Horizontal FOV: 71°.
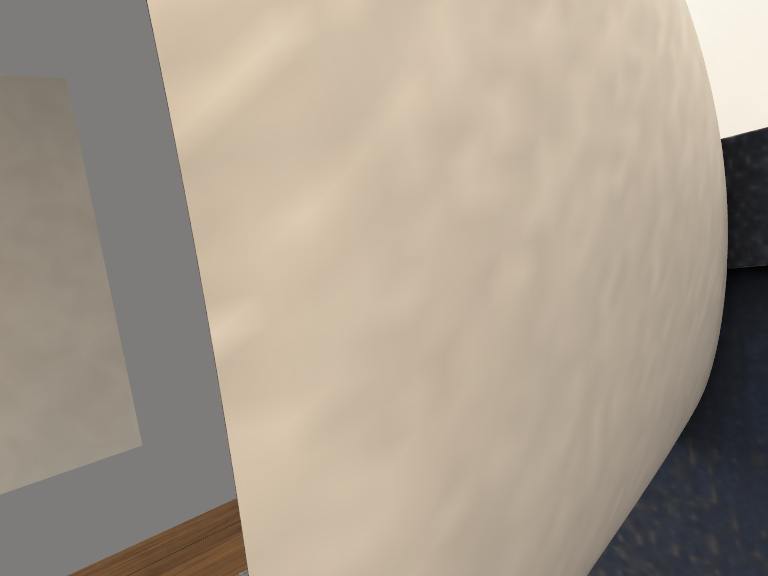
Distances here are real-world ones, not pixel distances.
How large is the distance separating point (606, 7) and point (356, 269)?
160mm

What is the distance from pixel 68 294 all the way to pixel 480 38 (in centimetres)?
412.1

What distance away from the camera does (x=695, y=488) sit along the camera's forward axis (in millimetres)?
439

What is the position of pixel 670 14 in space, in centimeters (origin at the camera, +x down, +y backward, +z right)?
(-13.8, -27.0, 14.4)

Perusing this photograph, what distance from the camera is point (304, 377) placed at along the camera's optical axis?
14.0 cm

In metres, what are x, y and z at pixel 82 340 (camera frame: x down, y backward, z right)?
(0.361, -3.690, -2.074)

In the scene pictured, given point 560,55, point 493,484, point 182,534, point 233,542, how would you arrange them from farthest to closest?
1. point 182,534
2. point 233,542
3. point 560,55
4. point 493,484

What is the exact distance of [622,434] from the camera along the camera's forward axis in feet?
0.754

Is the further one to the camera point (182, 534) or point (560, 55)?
point (182, 534)

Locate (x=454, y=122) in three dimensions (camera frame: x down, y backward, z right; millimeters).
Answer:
(-47, -154, 20)

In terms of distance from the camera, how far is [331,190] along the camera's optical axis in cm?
13.8

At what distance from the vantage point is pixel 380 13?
14.3cm

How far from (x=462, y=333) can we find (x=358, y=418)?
1.49 inches

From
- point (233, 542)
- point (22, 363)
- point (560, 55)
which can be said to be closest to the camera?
point (560, 55)

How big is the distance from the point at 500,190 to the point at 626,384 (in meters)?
0.116

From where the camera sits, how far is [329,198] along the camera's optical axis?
13.8 centimetres

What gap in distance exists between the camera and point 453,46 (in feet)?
0.509

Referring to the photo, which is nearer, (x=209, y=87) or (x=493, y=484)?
(x=209, y=87)

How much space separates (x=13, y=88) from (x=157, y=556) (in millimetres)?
3168

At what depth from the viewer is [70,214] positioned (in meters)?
3.702

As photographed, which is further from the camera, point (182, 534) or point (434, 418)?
point (182, 534)

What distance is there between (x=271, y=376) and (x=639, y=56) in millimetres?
207

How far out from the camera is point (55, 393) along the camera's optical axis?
11.692 feet
